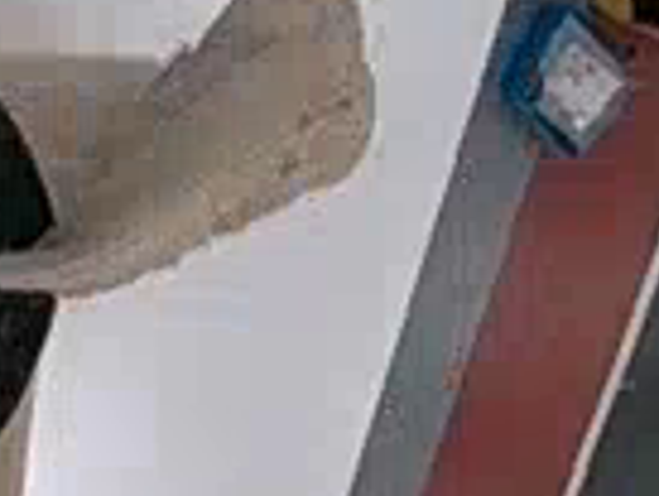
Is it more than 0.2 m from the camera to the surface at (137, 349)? yes
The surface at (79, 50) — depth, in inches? Approximately 14.7 in.
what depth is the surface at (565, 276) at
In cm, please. The surface at (565, 276) sits about 266.3 cm away.
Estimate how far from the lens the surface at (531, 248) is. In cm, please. Looks like 248.4 cm.
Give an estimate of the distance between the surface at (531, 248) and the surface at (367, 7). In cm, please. I get 207.2 cm.
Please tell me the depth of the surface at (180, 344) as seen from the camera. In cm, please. The surface at (180, 344) sits about 46.4 cm away.
